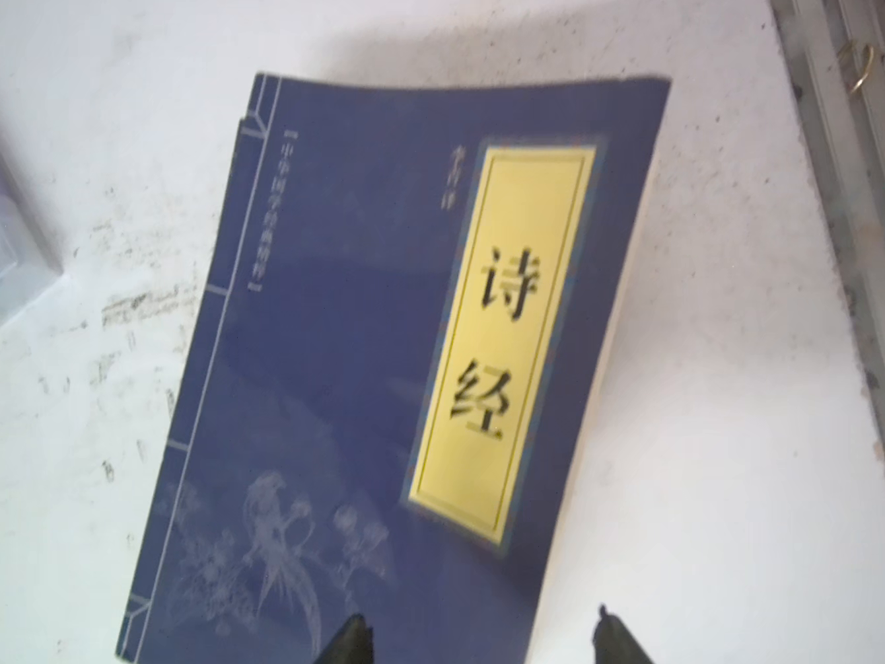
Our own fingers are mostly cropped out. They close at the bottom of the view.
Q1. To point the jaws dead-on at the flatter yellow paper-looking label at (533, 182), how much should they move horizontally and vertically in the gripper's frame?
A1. It's 1.5 cm to the right and 8.1 cm up.

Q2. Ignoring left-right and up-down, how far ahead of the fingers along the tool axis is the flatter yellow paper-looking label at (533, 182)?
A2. 5.8 cm ahead.

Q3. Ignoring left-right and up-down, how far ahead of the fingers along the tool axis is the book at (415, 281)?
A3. 6.0 cm ahead.

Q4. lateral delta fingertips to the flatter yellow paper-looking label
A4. Something like 1.5 cm to the right.

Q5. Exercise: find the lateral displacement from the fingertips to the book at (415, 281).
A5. About 1.6 cm to the left, I think.

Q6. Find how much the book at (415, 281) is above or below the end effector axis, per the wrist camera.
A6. It's 5.8 cm up.

